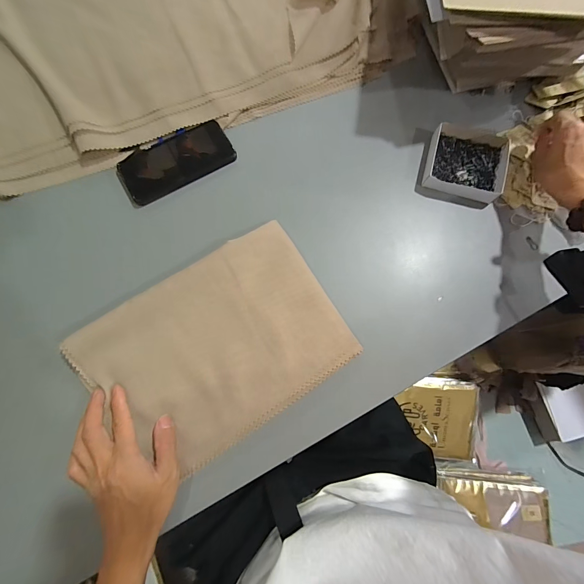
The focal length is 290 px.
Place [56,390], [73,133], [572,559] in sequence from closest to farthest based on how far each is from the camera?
[572,559] < [73,133] < [56,390]

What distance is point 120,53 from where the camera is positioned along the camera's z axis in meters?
0.424

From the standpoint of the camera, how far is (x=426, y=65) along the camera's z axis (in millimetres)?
491

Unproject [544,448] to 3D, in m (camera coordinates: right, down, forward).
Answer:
(0.846, 0.523, 0.968)

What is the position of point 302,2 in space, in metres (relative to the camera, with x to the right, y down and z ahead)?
(0.017, -0.450, 0.448)

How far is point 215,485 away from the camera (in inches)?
13.86

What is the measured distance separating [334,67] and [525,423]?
47.99 inches

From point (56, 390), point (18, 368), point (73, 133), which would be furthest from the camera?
point (56, 390)

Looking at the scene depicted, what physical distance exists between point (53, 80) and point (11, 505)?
680 millimetres

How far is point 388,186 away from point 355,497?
1.458 feet

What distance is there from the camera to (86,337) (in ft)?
1.164

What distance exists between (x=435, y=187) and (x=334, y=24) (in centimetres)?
30.7

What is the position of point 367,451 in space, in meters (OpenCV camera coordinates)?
(0.110, 0.232, 0.420)

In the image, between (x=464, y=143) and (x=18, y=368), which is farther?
(x=18, y=368)

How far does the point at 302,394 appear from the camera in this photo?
35.0 cm

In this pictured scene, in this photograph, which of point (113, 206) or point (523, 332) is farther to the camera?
point (523, 332)

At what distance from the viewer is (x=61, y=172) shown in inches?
17.18

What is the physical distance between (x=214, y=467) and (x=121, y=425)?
12.1 cm

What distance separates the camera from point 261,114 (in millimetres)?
463

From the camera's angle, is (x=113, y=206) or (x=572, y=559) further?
(x=113, y=206)

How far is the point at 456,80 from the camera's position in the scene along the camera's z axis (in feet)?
1.523

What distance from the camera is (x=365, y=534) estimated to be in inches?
11.32

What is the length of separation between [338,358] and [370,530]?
0.559 ft
